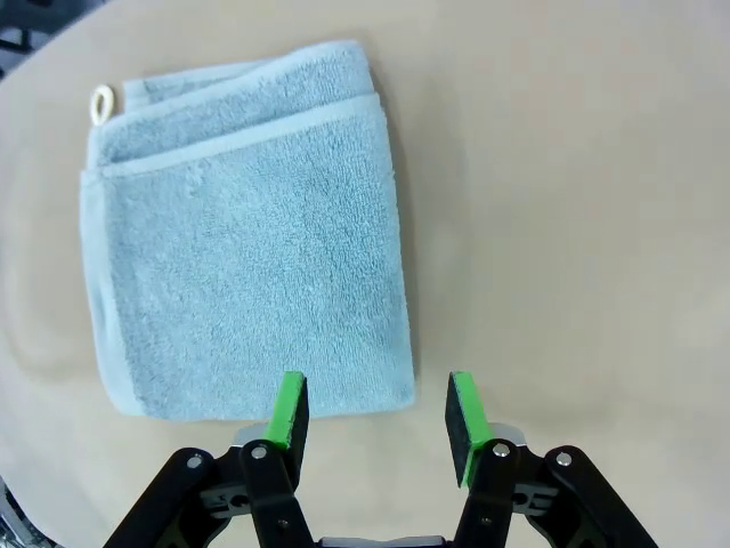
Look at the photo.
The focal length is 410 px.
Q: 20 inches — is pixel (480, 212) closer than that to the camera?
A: Yes.
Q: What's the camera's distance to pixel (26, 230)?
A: 10.1 inches.
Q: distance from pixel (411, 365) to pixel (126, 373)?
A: 6.5 inches.
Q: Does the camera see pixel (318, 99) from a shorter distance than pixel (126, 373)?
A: Yes.
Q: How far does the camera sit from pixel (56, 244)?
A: 9.9 inches.
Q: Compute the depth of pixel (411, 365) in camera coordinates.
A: 8.2 inches.
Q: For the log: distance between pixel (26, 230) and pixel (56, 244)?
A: 1.8 inches.
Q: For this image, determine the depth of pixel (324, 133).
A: 7.2 inches.
